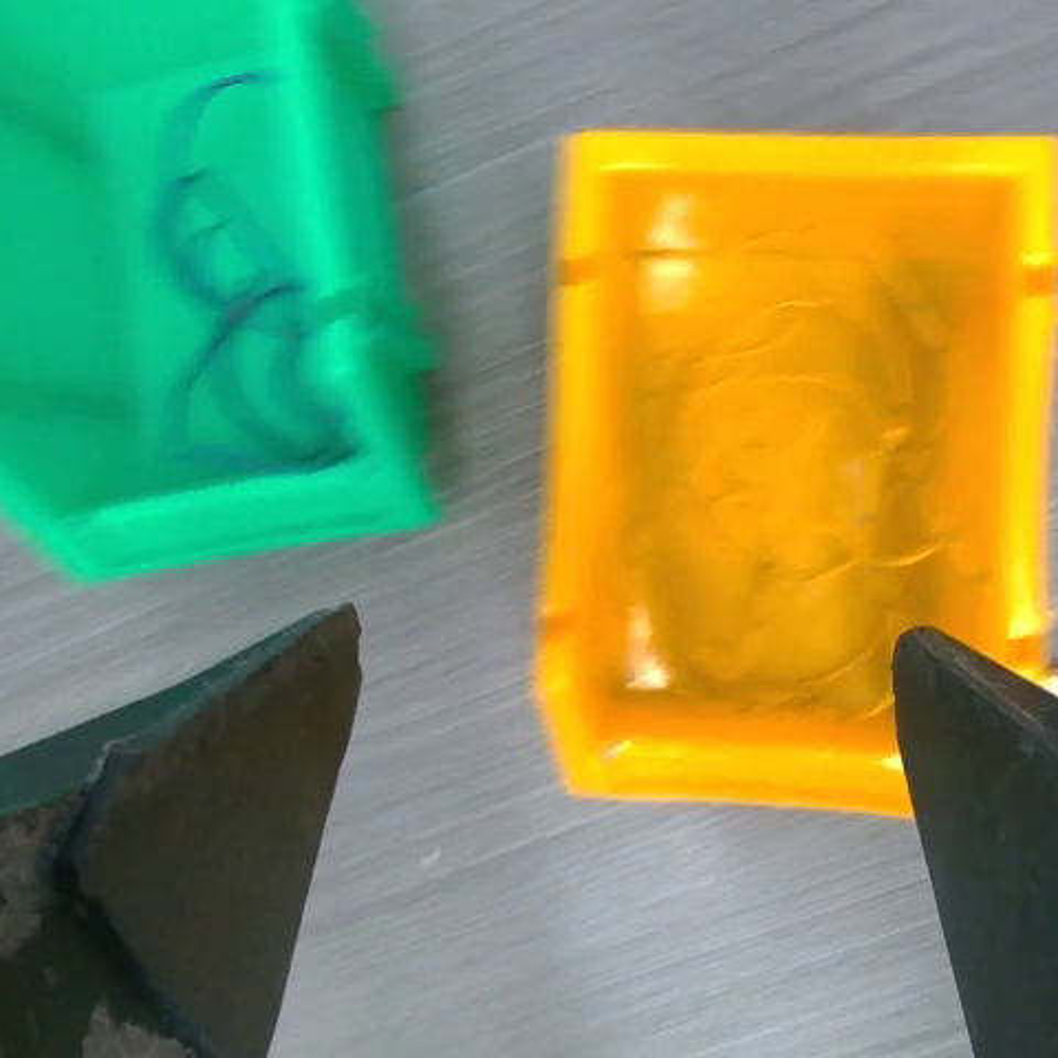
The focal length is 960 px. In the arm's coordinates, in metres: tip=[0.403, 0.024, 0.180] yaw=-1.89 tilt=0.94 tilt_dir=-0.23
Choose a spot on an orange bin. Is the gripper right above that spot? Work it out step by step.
Orange bin: at (803, 155)
Going straight down, the gripper lands at: (690, 609)
Offset right in the picture ≈ 0.033 m
Offset up in the picture ≈ 0.112 m
Picture right, in the arm's axes = (cos(yaw), sin(yaw)) = (cos(-1.89), sin(-1.89)) = (-0.314, -0.949)
Picture up, in the arm's axes = (-sin(yaw), cos(yaw)) = (0.949, -0.314)
Move = offset right × picture right + offset up × picture up = 0.033 × (-0.314, -0.949) + 0.112 × (0.949, -0.314) = (0.096, -0.066) m
New position = tip + move = (0.403, 0.024) + (0.096, -0.066) = (0.499, -0.042) m
Length of the move = √(0.096² + (-0.066)²) = 0.116 m
Lined up (within 0.02 m)? 0.116 ≥ 0.02, so no
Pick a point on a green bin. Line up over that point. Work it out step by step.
Green bin: at (230, 510)
Going straight down, the gripper lands at: (690, 609)
Offset right in the picture ≈ -0.133 m
Offset up in the picture ≈ 0.030 m
Picture right, in the arm's axes = (cos(yaw), sin(yaw)) = (cos(-1.89), sin(-1.89)) = (-0.314, -0.949)
Picture up, in the arm's axes = (-sin(yaw), cos(yaw)) = (0.949, -0.314)
Move = offset right × picture right + offset up × picture up = -0.133 × (-0.314, -0.949) + 0.030 × (0.949, -0.314) = (0.070, 0.117) m
New position = tip + move = (0.403, 0.024) + (0.070, 0.117) = (0.473, 0.141) m
Length of the move = √(0.070² + 0.117²) = 0.136 m
Lined up already (within 0.02 m)? 0.136 ≥ 0.02, so no
